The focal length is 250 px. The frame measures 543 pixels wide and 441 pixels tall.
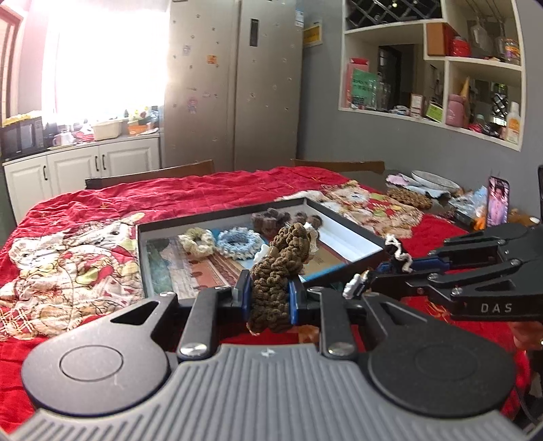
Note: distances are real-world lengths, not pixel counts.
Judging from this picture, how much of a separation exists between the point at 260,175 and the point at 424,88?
197.6 cm

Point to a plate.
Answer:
(434, 179)

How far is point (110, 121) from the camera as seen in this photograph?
4.814ft

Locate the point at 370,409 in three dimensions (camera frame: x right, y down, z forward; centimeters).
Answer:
(1.9, 3.7, 3.5)

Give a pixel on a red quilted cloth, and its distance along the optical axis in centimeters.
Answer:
(203, 193), 58.2 centimeters

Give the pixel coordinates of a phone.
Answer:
(497, 207)

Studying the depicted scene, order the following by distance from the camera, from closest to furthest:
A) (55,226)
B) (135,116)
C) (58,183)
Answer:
(55,226)
(58,183)
(135,116)

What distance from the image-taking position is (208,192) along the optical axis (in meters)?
0.587

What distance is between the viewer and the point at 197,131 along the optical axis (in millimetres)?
1404

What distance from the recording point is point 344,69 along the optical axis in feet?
4.252

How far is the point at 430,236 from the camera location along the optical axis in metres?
0.437

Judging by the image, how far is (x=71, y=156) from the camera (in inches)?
53.16

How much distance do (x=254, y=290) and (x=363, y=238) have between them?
0.288 metres

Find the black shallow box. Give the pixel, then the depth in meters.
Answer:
(353, 233), 0.394 meters

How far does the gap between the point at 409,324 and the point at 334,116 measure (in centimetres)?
157.2

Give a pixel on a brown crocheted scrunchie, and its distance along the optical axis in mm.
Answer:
(281,267), 146 mm

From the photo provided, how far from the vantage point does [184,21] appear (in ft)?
3.537

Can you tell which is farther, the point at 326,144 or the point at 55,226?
the point at 326,144

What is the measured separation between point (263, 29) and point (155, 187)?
1.348 m

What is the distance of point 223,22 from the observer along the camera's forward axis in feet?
3.865

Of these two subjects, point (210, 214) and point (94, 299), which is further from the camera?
point (210, 214)

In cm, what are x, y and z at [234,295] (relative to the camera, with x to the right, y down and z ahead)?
(-1.6, 3.7, 11.4)
